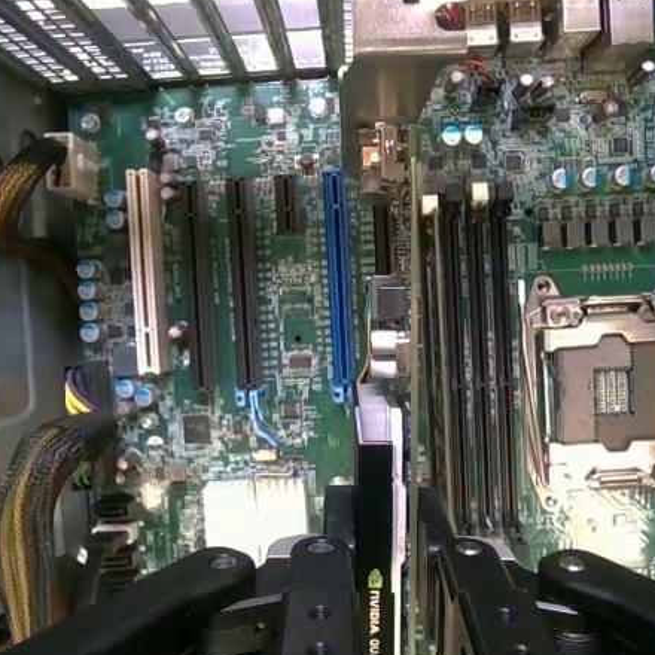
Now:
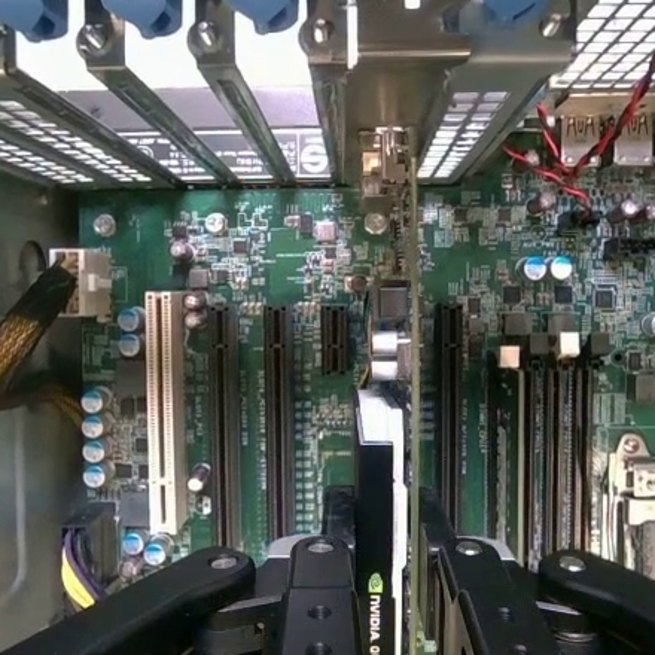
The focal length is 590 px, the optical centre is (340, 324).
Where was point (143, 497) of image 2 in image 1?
[132, 350]
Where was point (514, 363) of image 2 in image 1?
[433, 209]
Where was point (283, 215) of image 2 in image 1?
[240, 106]
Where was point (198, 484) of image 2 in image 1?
[177, 332]
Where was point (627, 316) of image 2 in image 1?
[534, 176]
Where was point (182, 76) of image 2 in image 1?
out of view
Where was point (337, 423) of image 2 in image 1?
[293, 280]
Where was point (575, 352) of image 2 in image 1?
[485, 198]
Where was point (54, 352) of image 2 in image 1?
[51, 226]
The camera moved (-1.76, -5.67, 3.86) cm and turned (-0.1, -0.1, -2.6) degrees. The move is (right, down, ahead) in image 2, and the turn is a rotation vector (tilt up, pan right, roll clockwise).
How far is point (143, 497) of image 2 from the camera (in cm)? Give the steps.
In image 1: (132, 350)
Lens distortion: small
With the camera's turn undone = (132, 350) rotated by (0.1, 0.1, 2.6) degrees = (132, 340)
Parallax in y = 340 − 497 = -157 px
Pixels from centre = 340 − 324 = 16 px
Depth = (focal length × move down − pixels from centre × move ahead) / parallax = (590 × (-5.67) − 16 × 3.86) / (-157) = (-3345.3 − 61.76) / (-157) = -3407.06 / (-157) = 21.7 cm
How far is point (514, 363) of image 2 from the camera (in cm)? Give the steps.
In image 1: (433, 209)
Lens distortion: small
With the camera's turn undone = (433, 209) rotated by (0.1, 0.1, 2.6) degrees = (439, 212)
Parallax in y = 212 − 363 = -151 px
Pixels from centre = 212 − 324 = -112 px
Depth = (focal length × move down − pixels from centre × move ahead) / parallax = (590 × (-5.67) − (-112) × 3.86) / (-151) = (-3345.3 − (-432.32)) / (-151) = -2912.98 / (-151) = 19.3 cm
